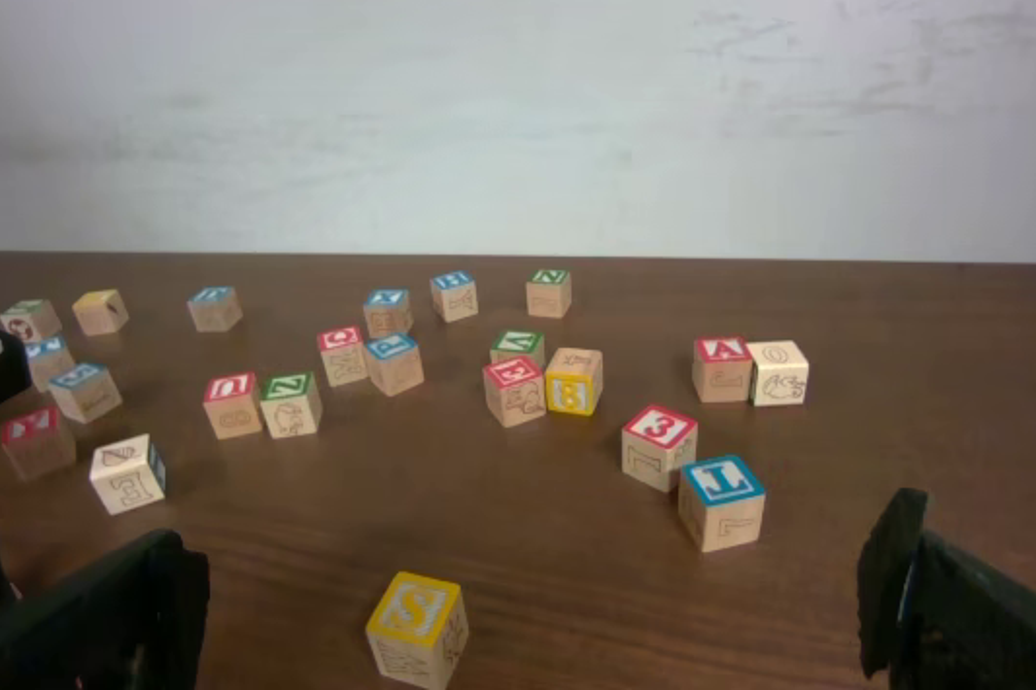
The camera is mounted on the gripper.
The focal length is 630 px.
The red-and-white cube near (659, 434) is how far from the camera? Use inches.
13.2 in
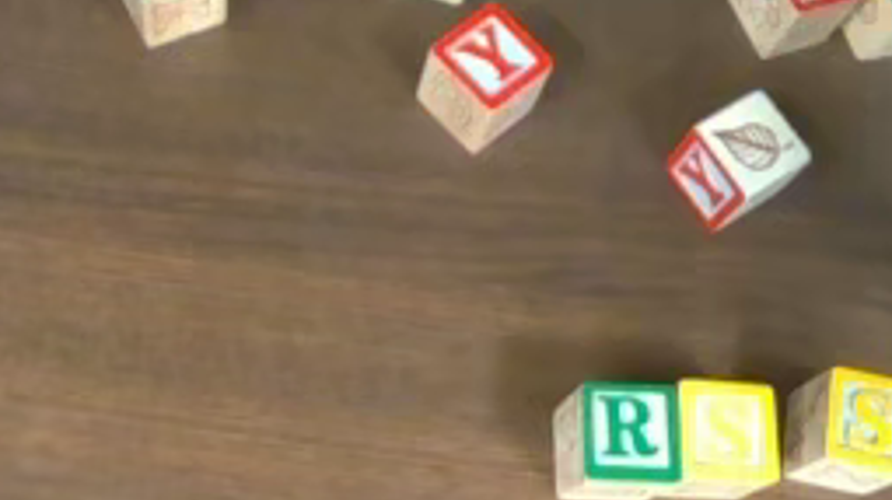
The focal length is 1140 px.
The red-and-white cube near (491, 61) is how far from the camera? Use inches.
14.6 in
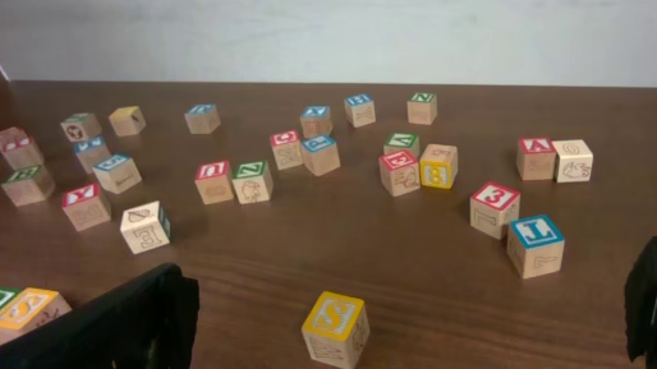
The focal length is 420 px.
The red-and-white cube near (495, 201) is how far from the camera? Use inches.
13.2 in
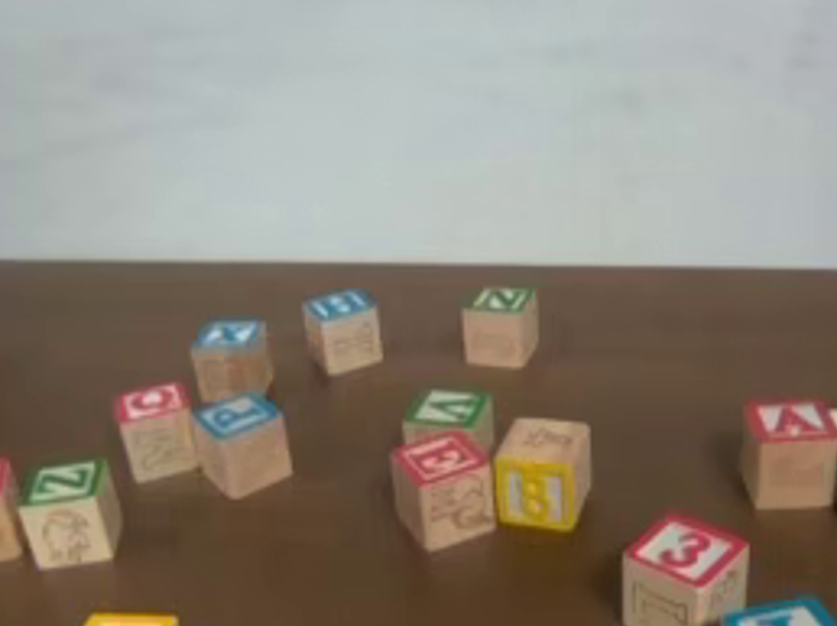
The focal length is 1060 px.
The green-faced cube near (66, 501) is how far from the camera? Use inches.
16.0 in
